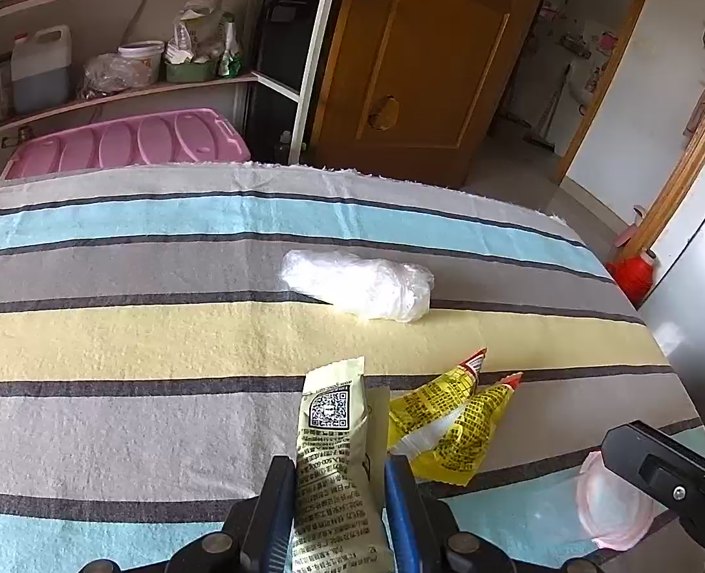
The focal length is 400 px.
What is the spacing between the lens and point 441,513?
0.083 metres

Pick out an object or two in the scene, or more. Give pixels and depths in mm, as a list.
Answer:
- white plastic bag [360,290]: 191 mm
- striped tablecloth [87,352]: 145 mm
- pale green wrapper [330,409]: 124 mm
- pink tub lid [127,141]: 725 mm
- crumpled yellow wrapper [449,429]: 141 mm
- wooden door [425,41]: 1054 mm

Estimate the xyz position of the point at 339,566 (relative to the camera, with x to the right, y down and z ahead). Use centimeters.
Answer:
(-0.3, 7.5, 8.8)

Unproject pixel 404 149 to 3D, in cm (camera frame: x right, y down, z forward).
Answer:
(18.1, -48.7, 133.9)

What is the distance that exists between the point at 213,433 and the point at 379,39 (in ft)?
3.771

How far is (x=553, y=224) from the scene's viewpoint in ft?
1.217

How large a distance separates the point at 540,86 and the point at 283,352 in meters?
3.677

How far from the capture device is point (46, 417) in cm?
11.8

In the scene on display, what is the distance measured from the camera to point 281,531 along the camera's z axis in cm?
8.1

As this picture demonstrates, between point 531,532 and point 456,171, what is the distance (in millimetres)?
1609

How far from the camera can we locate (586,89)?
2817 mm

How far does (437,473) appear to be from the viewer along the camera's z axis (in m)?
0.138

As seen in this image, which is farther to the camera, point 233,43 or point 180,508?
point 233,43

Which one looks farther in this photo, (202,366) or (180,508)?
(202,366)

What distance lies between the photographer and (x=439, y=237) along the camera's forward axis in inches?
11.06

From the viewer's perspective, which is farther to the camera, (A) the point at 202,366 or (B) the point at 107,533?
(A) the point at 202,366

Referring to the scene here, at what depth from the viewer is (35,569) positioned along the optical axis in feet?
0.243

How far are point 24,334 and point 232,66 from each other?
1.072 m
